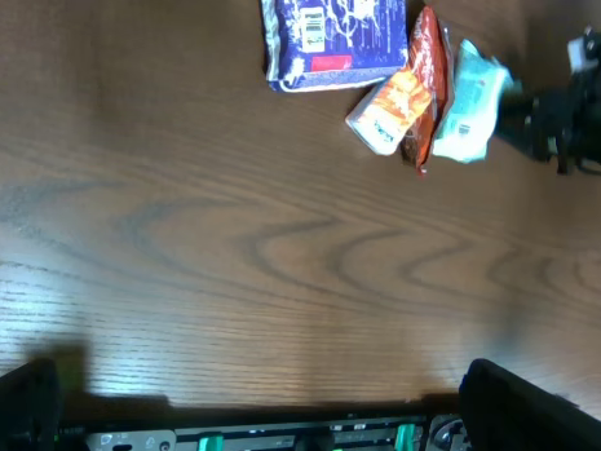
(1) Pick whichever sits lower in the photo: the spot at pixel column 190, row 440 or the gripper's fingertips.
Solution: the spot at pixel column 190, row 440
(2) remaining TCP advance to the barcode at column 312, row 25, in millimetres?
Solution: around 307 mm
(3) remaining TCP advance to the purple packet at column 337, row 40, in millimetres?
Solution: around 312 mm
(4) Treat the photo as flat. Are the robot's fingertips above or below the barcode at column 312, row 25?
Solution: below
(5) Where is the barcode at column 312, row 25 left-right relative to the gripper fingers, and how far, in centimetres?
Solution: right: 4.4 cm
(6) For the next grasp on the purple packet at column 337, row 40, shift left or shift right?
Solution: right
